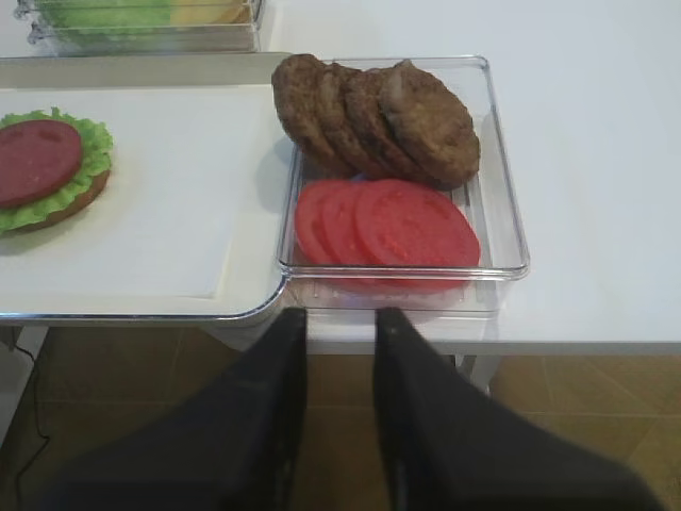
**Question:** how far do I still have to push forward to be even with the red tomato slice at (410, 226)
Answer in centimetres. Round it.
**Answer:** ~19 centimetres

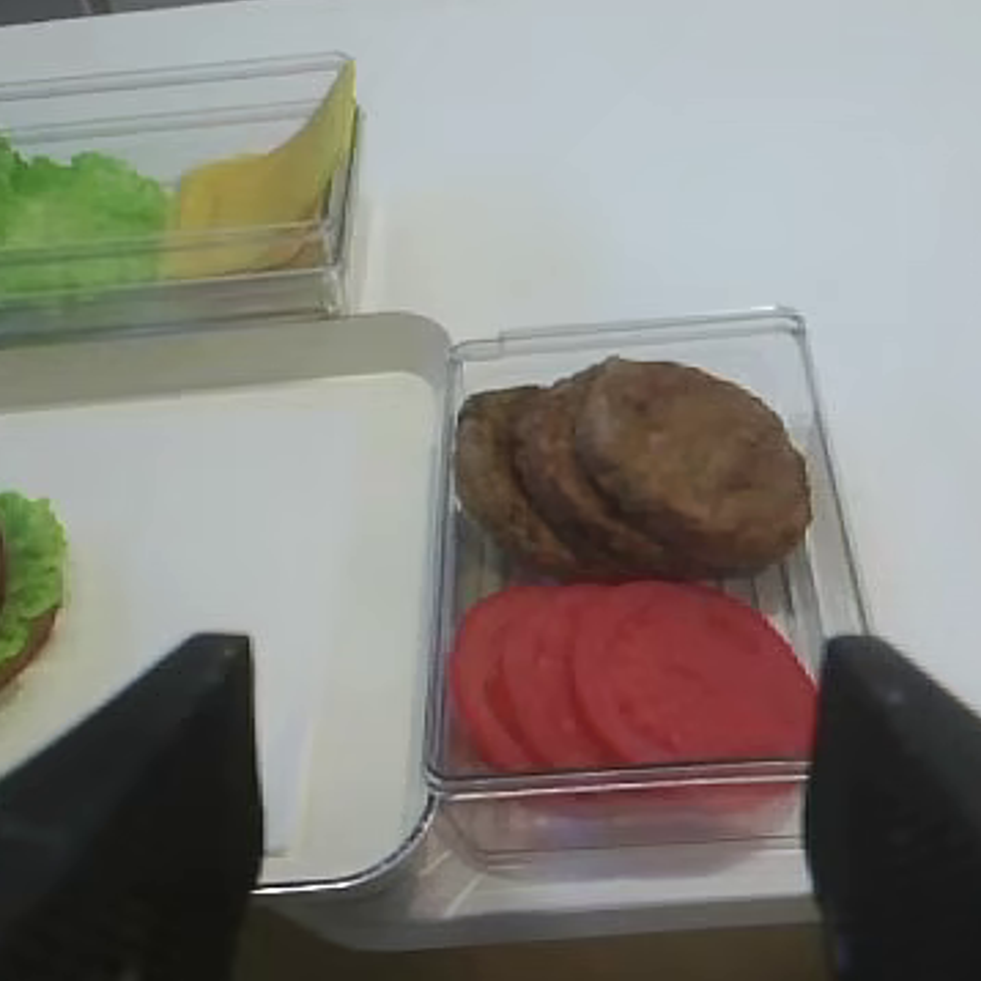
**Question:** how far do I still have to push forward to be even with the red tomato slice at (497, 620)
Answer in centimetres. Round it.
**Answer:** ~27 centimetres

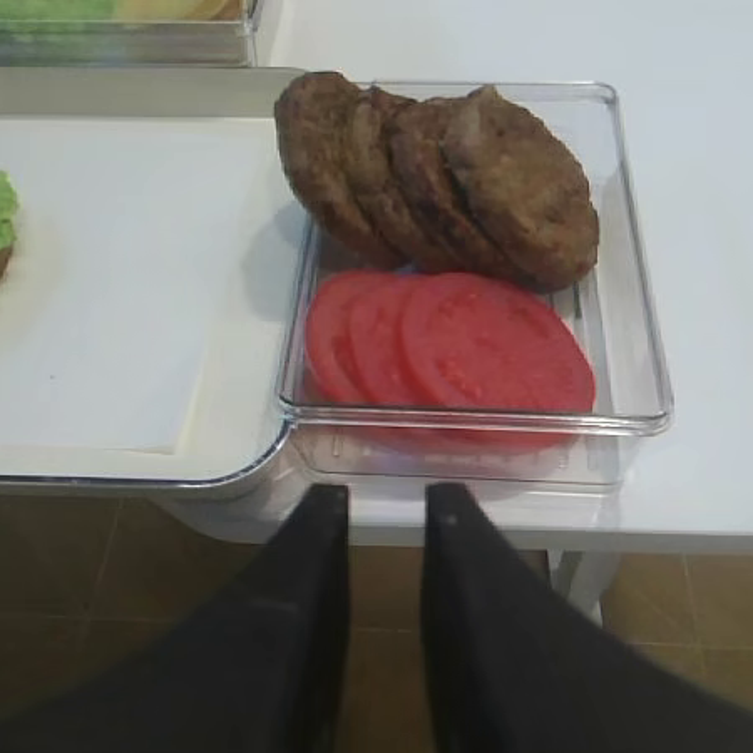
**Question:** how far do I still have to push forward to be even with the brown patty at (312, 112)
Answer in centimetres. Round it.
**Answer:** ~24 centimetres

